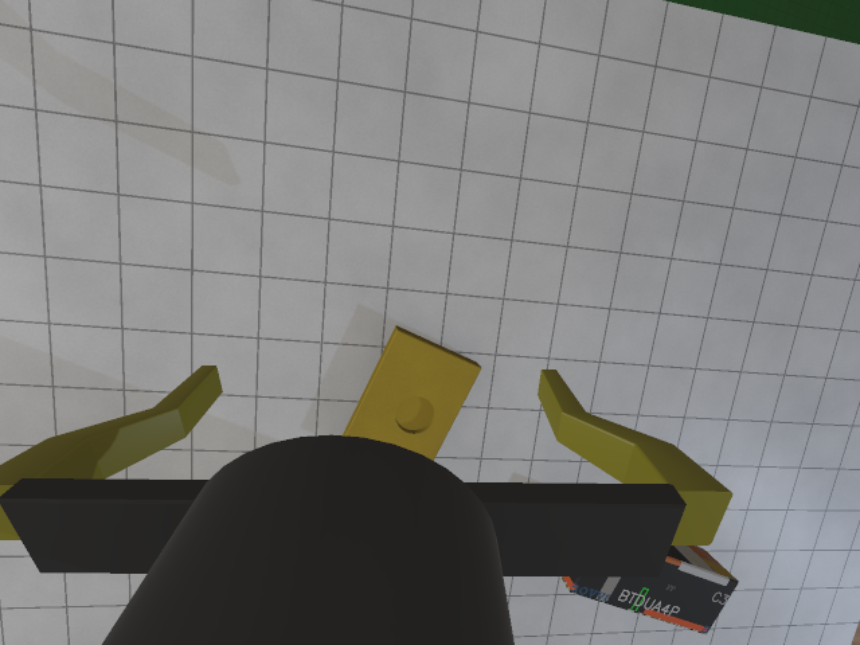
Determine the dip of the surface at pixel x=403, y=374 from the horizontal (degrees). approximately 0°
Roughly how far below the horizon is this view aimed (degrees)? approximately 76°
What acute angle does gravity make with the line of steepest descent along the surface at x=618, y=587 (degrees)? approximately 90°
